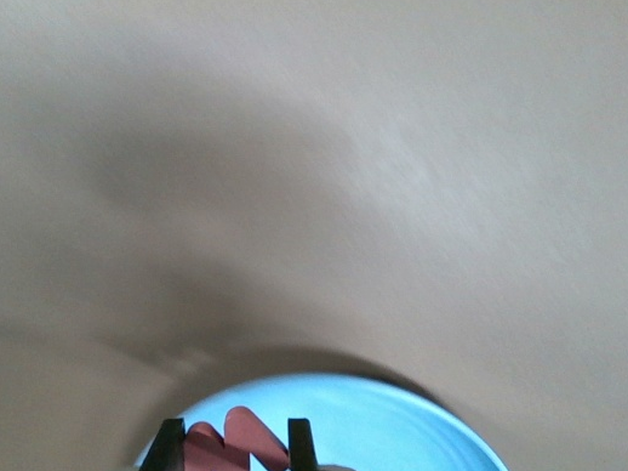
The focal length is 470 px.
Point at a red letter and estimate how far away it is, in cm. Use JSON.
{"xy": [227, 457], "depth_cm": 14.3}
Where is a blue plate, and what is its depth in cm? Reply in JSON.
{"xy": [384, 444], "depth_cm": 22.5}
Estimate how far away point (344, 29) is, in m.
0.189
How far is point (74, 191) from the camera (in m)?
0.213
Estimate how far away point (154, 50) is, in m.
0.196
